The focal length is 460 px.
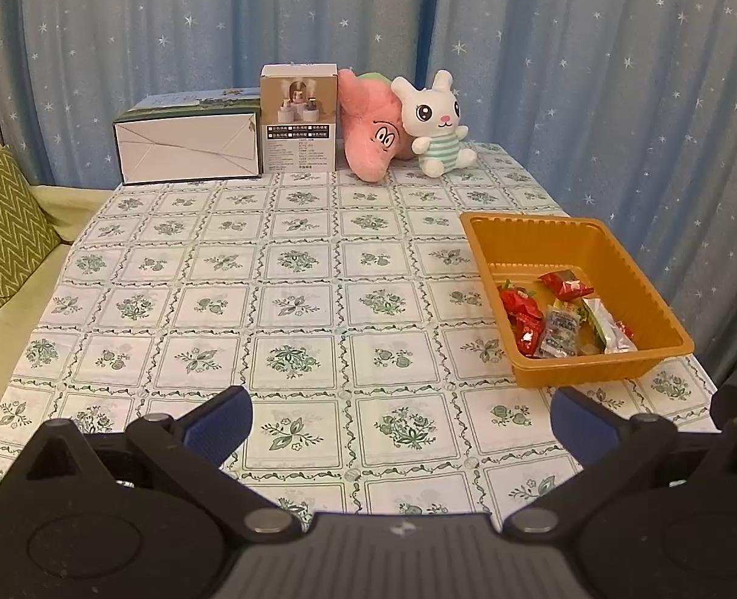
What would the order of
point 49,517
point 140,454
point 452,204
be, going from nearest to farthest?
point 49,517
point 140,454
point 452,204

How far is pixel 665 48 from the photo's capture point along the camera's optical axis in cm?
75.9

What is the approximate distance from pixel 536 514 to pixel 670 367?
50.2 cm

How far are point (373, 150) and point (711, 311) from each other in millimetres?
1113

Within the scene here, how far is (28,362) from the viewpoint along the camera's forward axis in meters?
0.409

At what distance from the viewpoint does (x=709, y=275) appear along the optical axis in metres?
1.056

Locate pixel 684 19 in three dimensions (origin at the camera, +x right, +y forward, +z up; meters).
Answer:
(0.717, 0.709, 0.644)

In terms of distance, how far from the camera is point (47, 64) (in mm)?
974

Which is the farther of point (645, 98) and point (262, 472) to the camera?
point (645, 98)

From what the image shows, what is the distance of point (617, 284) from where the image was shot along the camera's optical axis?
0.509m

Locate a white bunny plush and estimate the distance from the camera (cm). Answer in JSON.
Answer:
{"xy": [435, 123], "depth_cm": 73.5}

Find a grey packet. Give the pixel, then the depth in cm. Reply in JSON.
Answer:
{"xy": [560, 331], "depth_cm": 45.4}

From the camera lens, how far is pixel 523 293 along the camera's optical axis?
0.518m

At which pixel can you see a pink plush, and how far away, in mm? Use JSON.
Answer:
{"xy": [370, 133], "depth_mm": 760}

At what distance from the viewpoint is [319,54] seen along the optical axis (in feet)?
3.068

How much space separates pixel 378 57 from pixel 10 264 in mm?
1108

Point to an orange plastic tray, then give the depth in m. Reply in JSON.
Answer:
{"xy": [646, 284], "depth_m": 0.461}

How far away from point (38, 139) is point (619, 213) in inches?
69.58

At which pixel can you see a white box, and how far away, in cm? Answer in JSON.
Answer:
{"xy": [189, 144], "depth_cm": 71.3}

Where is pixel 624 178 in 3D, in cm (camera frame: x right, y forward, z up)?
(63.4, 97.7, 29.8)

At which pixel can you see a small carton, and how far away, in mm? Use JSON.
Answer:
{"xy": [298, 119], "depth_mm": 732}

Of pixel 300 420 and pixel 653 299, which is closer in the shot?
pixel 300 420

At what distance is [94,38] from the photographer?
3.062ft
